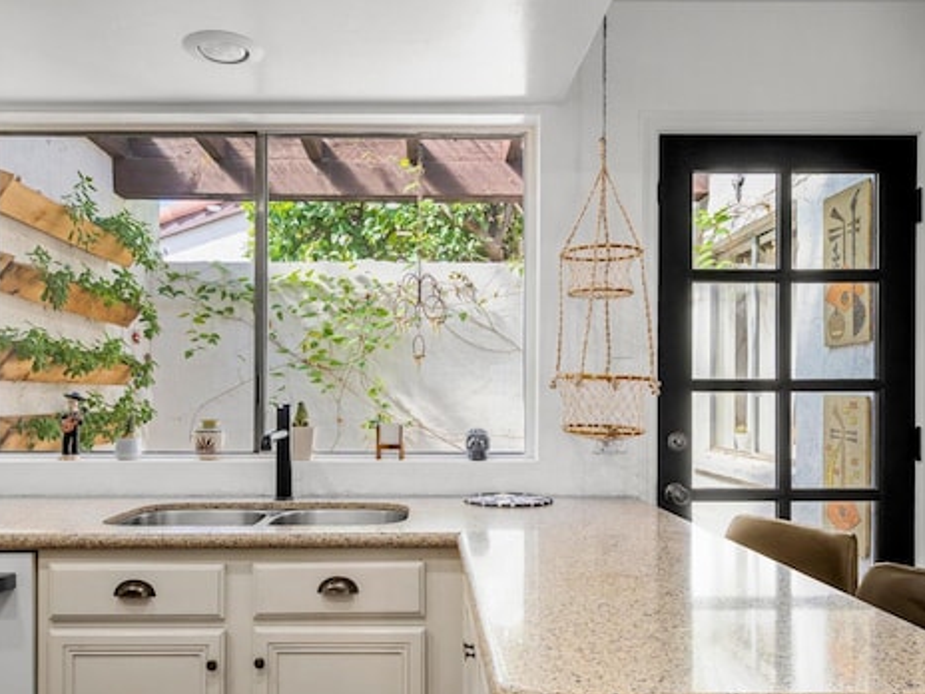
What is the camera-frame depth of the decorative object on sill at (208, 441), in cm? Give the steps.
Edge pixels: (208, 418), (208, 458)
Actual size across the view: about 13.9 cm
Apparent size = 458 - 418 = 40 px
Focal length: about 740 px
Distance = focal length * actual size / apparent size = 740 * 13.9 / 40 = 257.1 cm
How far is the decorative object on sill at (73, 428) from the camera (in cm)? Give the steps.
Edge pixels: (76, 391), (67, 457)
Actual size across the view: about 23.4 cm
Apparent size = sqrt((76 - 67)^2 + (457 - 391)^2) = 67 px
Distance = focal length * actual size / apparent size = 740 * 23.4 / 67 = 258.4 cm
